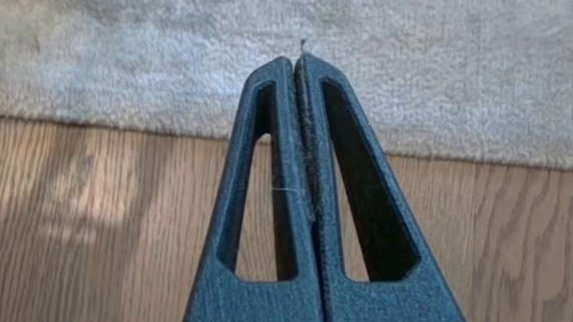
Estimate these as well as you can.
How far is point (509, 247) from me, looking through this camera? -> ~0.643 m
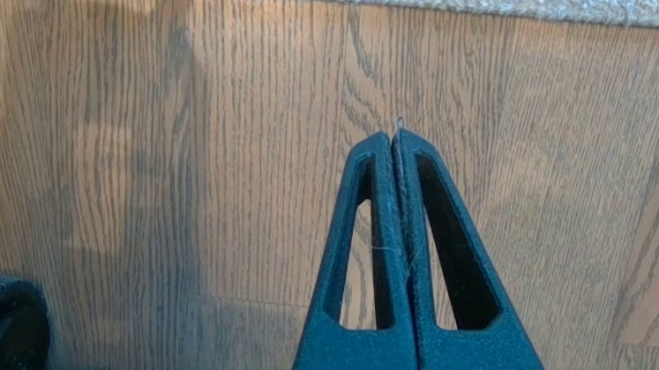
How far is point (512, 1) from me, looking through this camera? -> ~0.408 m
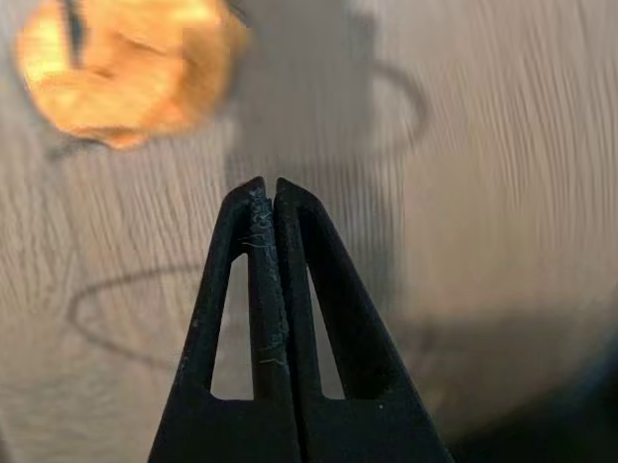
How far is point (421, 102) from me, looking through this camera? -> ~0.475 m
